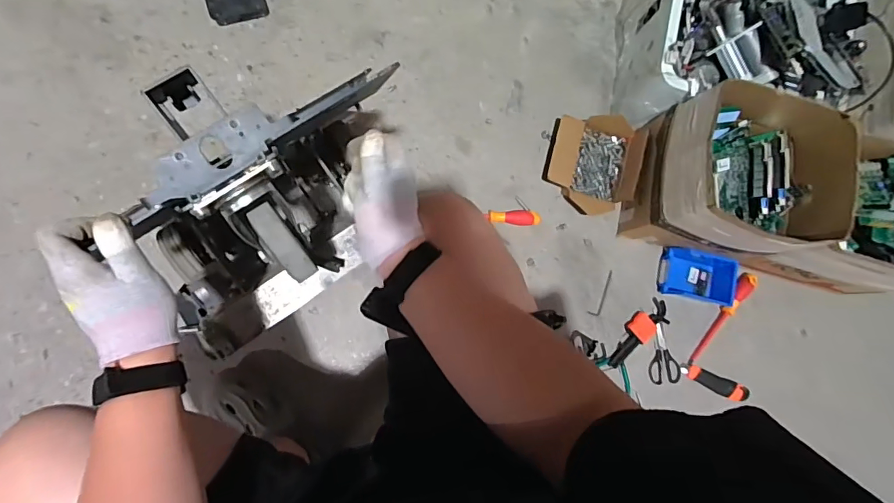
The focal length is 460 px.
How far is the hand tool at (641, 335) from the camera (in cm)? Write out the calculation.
Edges: (608, 360), (666, 310)
Actual span parallel to the image plane ≈ 16.3 cm
Span in pixels = sqrt((666 - 608)^2 + (360 - 310)^2) = 77 px
Distance = focal length * actual span / span in pixels = 460 * 16.3 / 77 = 97.4 cm
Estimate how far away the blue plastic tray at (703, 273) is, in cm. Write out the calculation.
Edges: (658, 267), (736, 283)
Actual span parallel to the image plane ≈ 17.3 cm
Span in pixels = sqrt((736 - 658)^2 + (283 - 267)^2) = 80 px
Distance = focal length * actual span / span in pixels = 460 * 17.3 / 80 = 99.5 cm
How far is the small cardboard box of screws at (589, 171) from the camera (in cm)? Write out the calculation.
Edges: (543, 166), (642, 165)
Actual span parallel to the image plane ≈ 20.9 cm
Span in pixels = sqrt((642 - 543)^2 + (166 - 165)^2) = 99 px
Distance = focal length * actual span / span in pixels = 460 * 20.9 / 99 = 97.1 cm
